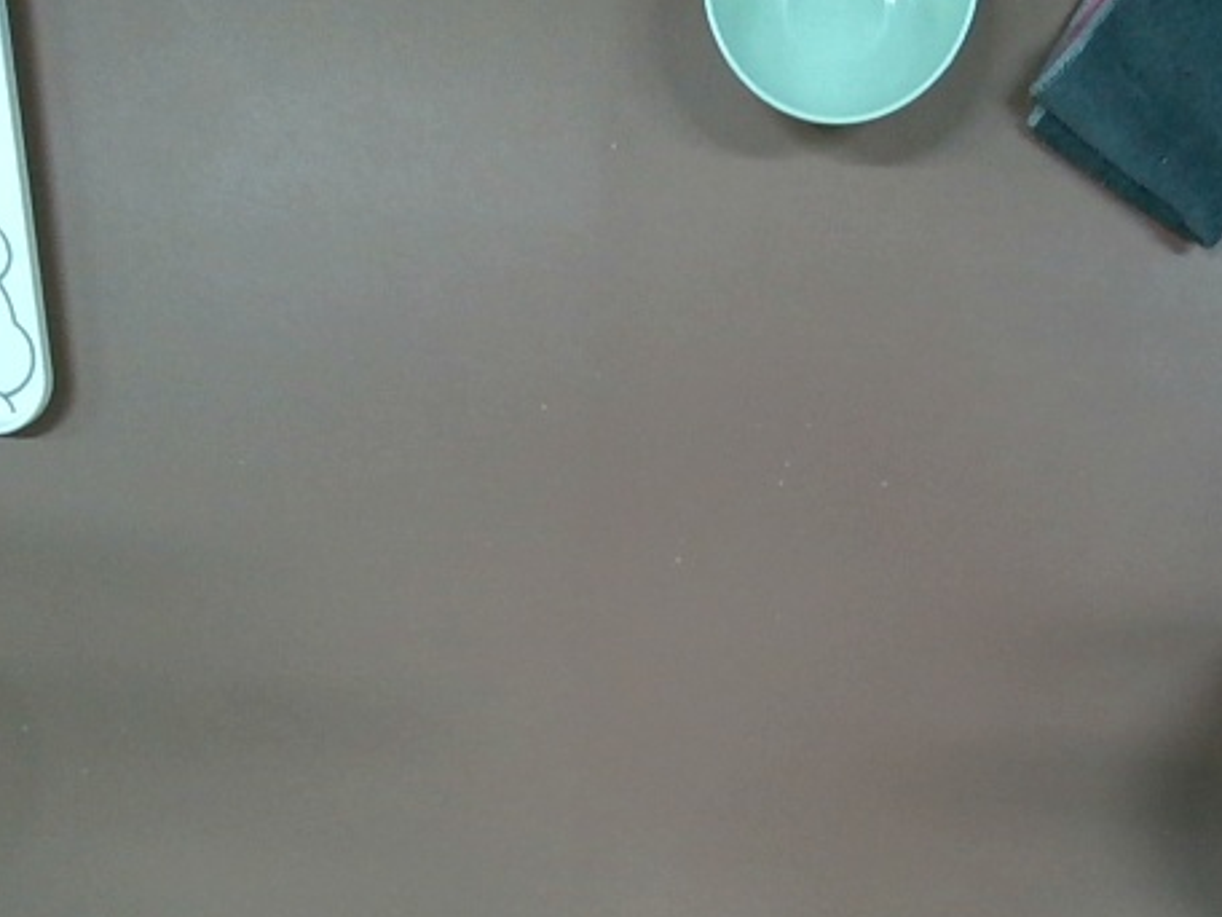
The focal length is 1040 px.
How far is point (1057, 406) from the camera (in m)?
0.544
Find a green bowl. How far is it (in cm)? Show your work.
Location: (834, 33)
Edge pixels: (716, 37), (963, 37)
Apparent span = 963 − 716 = 247 px
Real span ≈ 11.2 cm
Depth = focal length × real span ÷ apparent span = 1040 × 11.2 ÷ 247 = 47.2 cm
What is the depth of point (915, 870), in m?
0.610
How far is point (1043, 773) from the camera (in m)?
0.593
